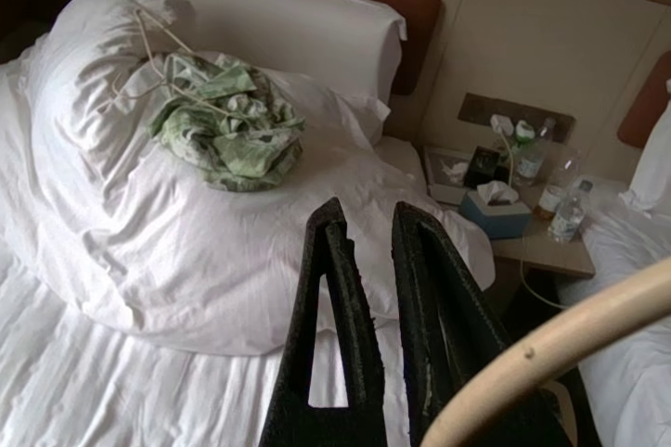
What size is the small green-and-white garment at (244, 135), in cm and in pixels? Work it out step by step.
Physical span ≈ 28.7 cm
Edges: (164, 68), (289, 173)
Span in pixels = sqrt((289 - 164)^2 + (173 - 68)^2) = 163 px
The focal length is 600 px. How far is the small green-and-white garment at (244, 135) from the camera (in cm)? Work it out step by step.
Distance = focal length * physical span / span in pixels = 600 * 28.7 / 163 = 105.6 cm
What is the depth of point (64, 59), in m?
1.057
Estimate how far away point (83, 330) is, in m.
1.057
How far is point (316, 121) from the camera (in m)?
1.344
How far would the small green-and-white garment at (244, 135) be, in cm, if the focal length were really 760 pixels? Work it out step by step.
Distance = focal length * physical span / span in pixels = 760 * 28.7 / 163 = 133.8 cm
